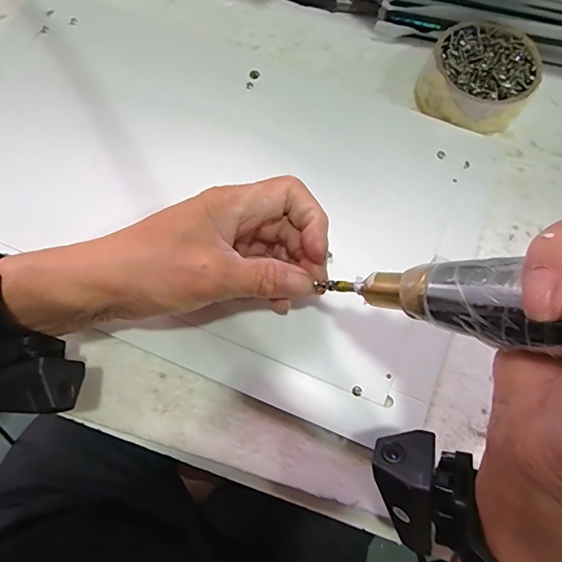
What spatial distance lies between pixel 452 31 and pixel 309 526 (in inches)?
17.54

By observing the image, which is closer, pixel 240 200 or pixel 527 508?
pixel 527 508

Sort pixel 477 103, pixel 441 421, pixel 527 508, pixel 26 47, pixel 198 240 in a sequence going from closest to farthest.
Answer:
pixel 527 508
pixel 198 240
pixel 441 421
pixel 477 103
pixel 26 47

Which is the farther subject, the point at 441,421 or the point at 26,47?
the point at 26,47

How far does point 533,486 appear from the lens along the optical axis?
0.469 ft

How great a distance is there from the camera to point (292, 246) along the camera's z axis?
267 millimetres

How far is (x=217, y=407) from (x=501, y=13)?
1.248 feet

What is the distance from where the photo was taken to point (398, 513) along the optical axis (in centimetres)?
21.8

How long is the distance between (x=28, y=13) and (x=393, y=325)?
0.402 metres

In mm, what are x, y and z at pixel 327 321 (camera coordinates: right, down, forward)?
(32, 28, 294)

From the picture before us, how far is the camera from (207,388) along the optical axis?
29.4 centimetres

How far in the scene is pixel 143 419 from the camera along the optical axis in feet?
0.949

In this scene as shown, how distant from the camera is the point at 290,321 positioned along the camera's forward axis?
29.4cm

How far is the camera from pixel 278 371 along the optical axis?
28.3cm

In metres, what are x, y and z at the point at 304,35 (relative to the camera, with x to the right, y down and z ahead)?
(0.021, -0.220, 0.379)

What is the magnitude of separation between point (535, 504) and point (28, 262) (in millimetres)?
255

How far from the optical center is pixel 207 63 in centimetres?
36.6

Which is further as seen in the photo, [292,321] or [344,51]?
[344,51]

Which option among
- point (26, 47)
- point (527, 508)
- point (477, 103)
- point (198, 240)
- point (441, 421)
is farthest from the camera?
point (26, 47)

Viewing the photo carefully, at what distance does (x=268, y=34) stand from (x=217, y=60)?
5.5cm

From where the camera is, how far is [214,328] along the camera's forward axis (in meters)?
0.292

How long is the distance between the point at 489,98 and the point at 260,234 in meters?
0.208

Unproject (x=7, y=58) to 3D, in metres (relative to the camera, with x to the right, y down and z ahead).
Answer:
(-0.229, -0.187, 0.355)
